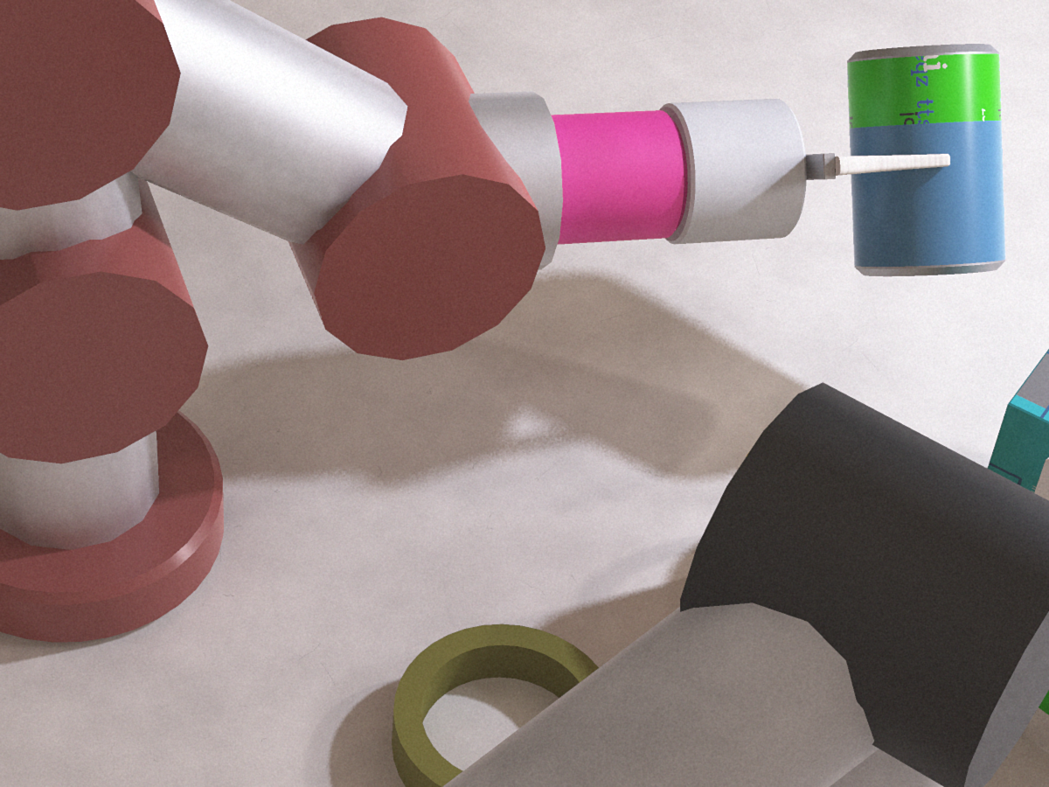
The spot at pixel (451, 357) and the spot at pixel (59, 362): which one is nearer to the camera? The spot at pixel (59, 362).
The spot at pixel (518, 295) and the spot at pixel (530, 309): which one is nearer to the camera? The spot at pixel (518, 295).
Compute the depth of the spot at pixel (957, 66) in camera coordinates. 110.1cm.
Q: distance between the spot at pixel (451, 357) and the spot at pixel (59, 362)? 30.8cm.
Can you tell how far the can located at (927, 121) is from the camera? 110.2cm.
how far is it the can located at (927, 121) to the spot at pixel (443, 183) 25.4cm.
